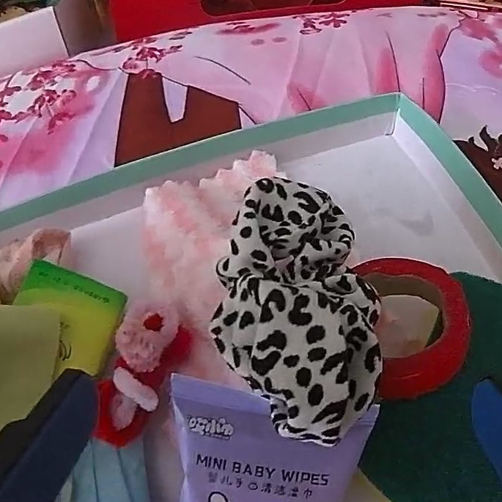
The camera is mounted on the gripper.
If this photo were rotated 180 degrees, would the leopard-print scrunchie at (295, 311) end up to the left or right of the red tape roll at (420, 333)? right
If one arm comes in from the left edge of the photo and another from the right, which arm is nearer to the red tape roll at (420, 333), right or left? right
